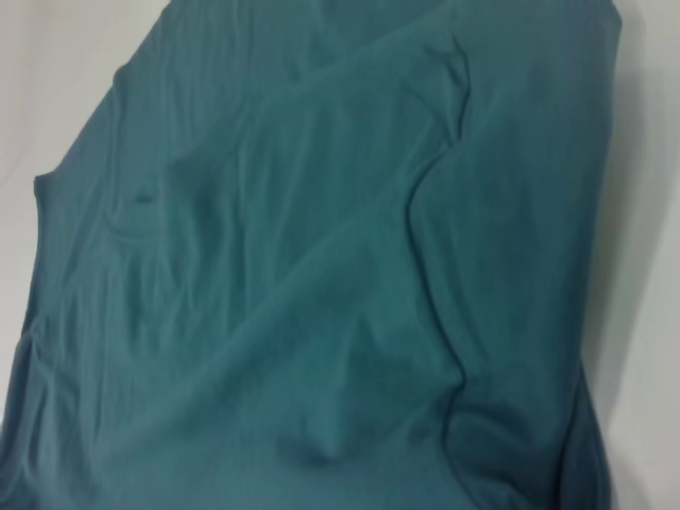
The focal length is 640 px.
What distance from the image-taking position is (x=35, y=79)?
32.35 inches

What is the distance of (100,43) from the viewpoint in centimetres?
62.0

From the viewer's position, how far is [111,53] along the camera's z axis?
0.591 meters

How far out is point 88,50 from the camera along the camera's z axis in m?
0.646

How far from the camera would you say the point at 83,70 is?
2.133 feet
